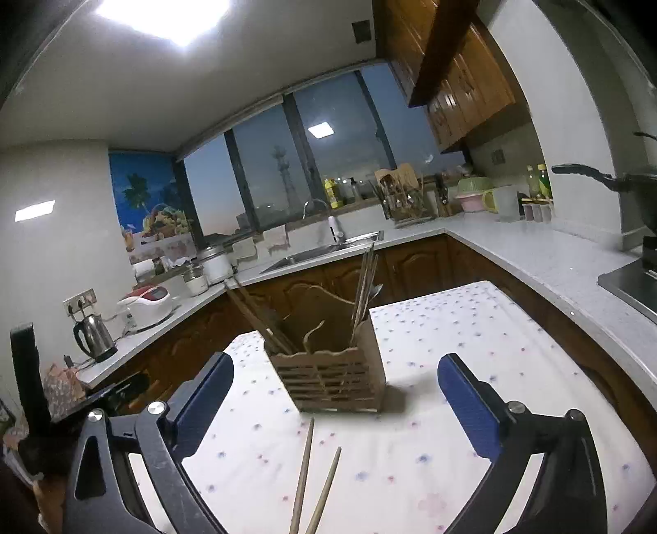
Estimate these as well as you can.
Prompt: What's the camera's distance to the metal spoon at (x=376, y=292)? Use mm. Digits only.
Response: 338

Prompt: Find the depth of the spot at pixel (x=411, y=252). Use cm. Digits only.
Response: 132.3

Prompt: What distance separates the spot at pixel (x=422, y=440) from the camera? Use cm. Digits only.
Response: 25.2

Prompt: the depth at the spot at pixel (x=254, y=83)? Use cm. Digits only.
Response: 149.9

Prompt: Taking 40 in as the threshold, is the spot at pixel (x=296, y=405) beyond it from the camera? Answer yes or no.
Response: no

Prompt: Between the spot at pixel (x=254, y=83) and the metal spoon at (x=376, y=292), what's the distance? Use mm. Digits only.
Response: 2109

